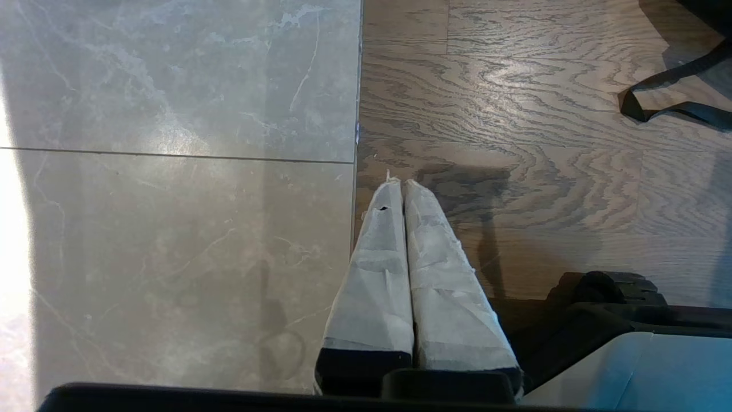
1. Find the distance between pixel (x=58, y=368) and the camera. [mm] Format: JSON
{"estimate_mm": 624}
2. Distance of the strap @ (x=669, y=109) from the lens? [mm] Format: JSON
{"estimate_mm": 543}
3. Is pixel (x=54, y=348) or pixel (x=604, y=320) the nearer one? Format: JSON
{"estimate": "pixel (x=604, y=320)"}
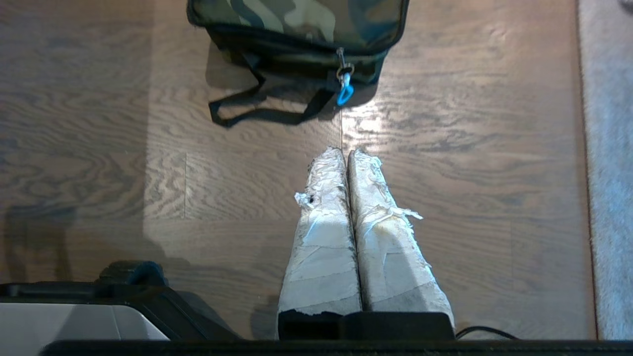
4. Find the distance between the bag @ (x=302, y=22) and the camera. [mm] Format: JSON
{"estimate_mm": 444}
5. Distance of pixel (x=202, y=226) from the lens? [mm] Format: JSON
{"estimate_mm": 603}
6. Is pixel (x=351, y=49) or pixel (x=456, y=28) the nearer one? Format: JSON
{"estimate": "pixel (x=351, y=49)"}
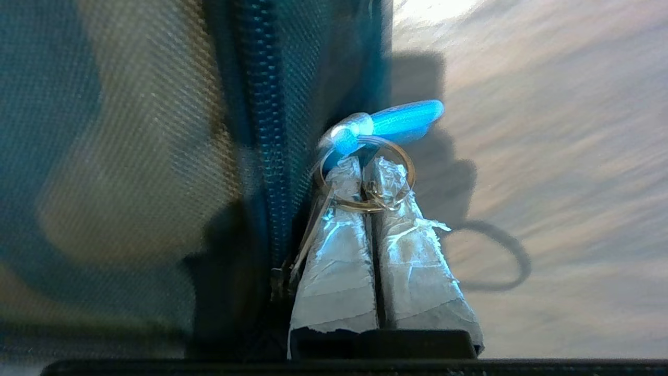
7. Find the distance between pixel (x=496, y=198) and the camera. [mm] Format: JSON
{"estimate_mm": 229}
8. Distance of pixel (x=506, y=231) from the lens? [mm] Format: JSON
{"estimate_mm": 238}
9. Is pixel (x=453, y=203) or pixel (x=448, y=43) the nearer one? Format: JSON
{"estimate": "pixel (x=448, y=43)"}
